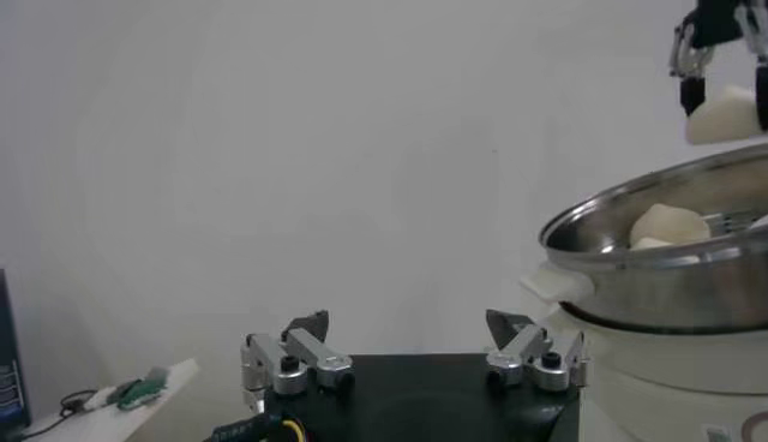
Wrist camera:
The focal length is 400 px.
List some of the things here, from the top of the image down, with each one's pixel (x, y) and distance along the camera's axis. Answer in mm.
metal steamer pot: [718, 285]; 277 mm
white electric cooker: [676, 344]; 310 mm

